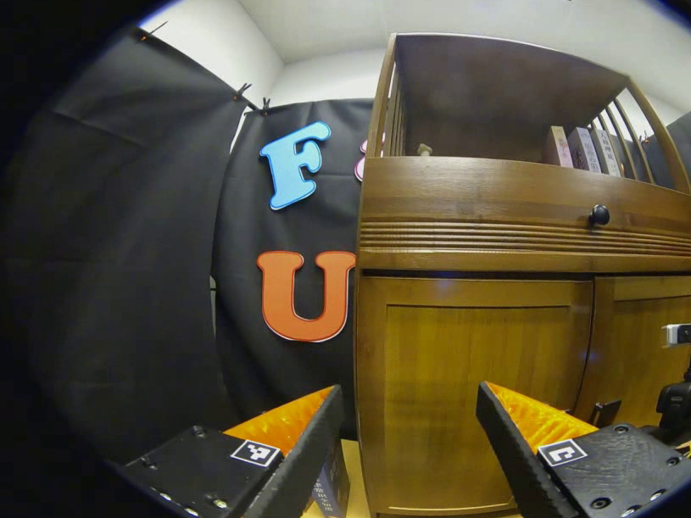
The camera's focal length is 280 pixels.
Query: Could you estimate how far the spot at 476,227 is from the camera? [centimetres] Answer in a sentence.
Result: In this image, the depth of the spot at 476,227 is roughly 23.7 centimeters.
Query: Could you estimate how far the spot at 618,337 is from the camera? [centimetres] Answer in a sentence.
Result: In this image, the depth of the spot at 618,337 is roughly 18.1 centimeters.
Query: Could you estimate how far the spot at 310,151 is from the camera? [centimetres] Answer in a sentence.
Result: In this image, the depth of the spot at 310,151 is roughly 79.2 centimeters.
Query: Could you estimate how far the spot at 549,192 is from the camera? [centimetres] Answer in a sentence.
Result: In this image, the depth of the spot at 549,192 is roughly 22.1 centimeters.
